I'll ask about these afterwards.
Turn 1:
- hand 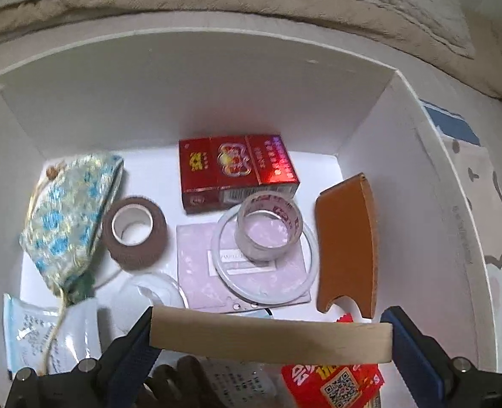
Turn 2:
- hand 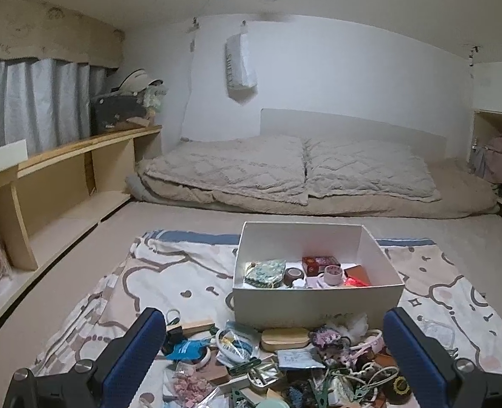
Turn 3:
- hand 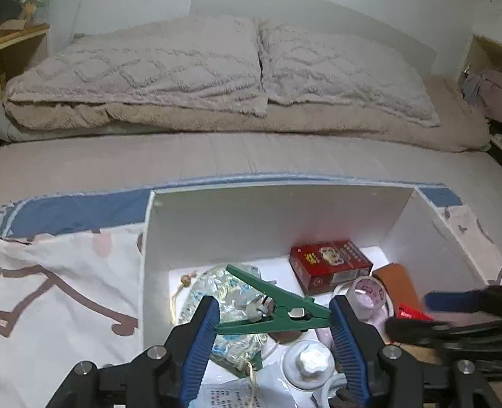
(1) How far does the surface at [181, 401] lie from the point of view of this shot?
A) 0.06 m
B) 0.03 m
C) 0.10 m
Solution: A
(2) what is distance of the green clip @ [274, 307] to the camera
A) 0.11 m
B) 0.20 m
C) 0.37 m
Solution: A
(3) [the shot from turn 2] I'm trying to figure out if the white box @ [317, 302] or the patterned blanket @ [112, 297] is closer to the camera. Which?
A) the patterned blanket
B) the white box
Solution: B
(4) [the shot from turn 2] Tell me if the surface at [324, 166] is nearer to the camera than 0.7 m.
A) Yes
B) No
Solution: B
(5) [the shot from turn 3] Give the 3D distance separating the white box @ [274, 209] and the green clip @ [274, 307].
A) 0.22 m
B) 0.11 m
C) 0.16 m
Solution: C
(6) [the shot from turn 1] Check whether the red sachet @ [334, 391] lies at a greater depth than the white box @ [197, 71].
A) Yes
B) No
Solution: B
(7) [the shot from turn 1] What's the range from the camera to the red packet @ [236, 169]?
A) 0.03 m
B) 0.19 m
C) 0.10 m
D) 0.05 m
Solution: B
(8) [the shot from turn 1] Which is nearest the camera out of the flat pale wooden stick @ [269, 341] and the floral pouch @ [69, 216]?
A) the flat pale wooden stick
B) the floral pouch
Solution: A
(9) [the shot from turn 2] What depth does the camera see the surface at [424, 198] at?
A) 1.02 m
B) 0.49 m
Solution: A
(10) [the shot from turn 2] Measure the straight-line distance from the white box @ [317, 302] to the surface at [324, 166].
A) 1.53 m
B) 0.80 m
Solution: B
